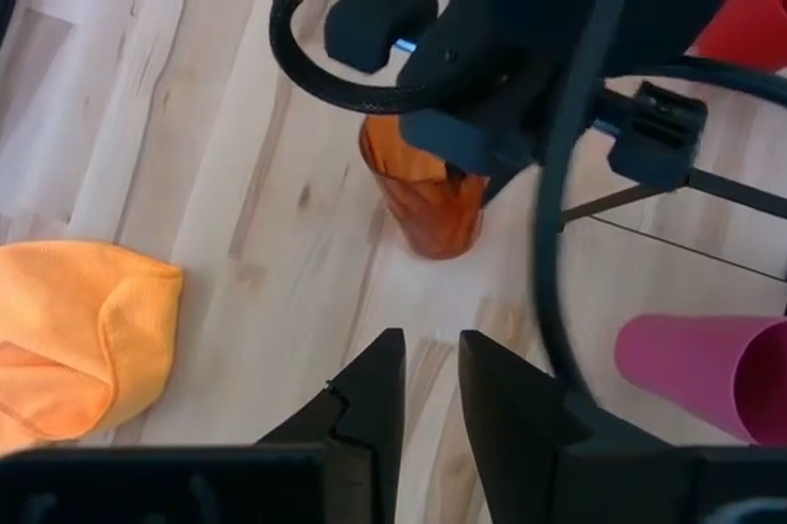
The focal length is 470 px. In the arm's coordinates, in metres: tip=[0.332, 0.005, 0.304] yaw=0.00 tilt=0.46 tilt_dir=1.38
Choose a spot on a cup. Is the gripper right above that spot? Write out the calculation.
Cup: at (754, 371)
Going straight down, the gripper lands at: (371, 326)
Error right in the picture ≈ 0.248 m
Error up in the picture ≈ -0.030 m
Picture right, in the arm's axes = (cos(yaw), sin(yaw)) = (cos(0.00), sin(0.00)) = (1.000, 0.000)
Picture up, in the arm's axes = (-sin(yaw), cos(yaw)) = (0.000, 1.000)
Move = error right × picture right + error up × picture up = 0.248 × (1.000, 0.000) + (-0.030) × (0.000, 1.000) = (0.248, -0.030) m
New position = tip + move = (0.332, 0.005) + (0.248, -0.030) = (0.580, -0.025) m
Distance to move = √(0.248² + (-0.030)²) = 0.250 m
Lined up (within 0.02 m)? 0.250 ≥ 0.02, so no
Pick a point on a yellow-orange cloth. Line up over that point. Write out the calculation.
Yellow-orange cloth: at (47, 319)
Going straight down, the gripper lands at: (371, 326)
Error right in the picture ≈ -0.250 m
Error up in the picture ≈ 0.007 m
Picture right, in the arm's axes = (cos(yaw), sin(yaw)) = (cos(0.00), sin(0.00)) = (1.000, 0.000)
Picture up, in the arm's axes = (-sin(yaw), cos(yaw)) = (0.000, 1.000)
Move = error right × picture right + error up × picture up = -0.250 × (1.000, 0.000) + 0.007 × (0.000, 1.000) = (-0.250, 0.007) m
New position = tip + move = (0.332, 0.005) + (-0.250, 0.007) = (0.082, 0.012) m
Distance to move = √((-0.250)² + 0.007²) = 0.250 m
Lined up before moving (within 0.02 m)? 0.250 ≥ 0.02, so no
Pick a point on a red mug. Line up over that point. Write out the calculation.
Red mug: at (762, 35)
Going straight down, the gripper lands at: (371, 326)
Error right in the picture ≈ 0.307 m
Error up in the picture ≈ 0.229 m
Picture right, in the arm's axes = (cos(yaw), sin(yaw)) = (cos(0.00), sin(0.00)) = (1.000, 0.000)
Picture up, in the arm's axes = (-sin(yaw), cos(yaw)) = (0.000, 1.000)
Move = error right × picture right + error up × picture up = 0.307 × (1.000, 0.000) + 0.229 × (0.000, 1.000) = (0.307, 0.229) m
New position = tip + move = (0.332, 0.005) + (0.307, 0.229) = (0.639, 0.234) m
Distance to move = √(0.307² + 0.229²) = 0.383 m
Lined up before moving (within 0.02 m)? 0.383 ≥ 0.02, so no
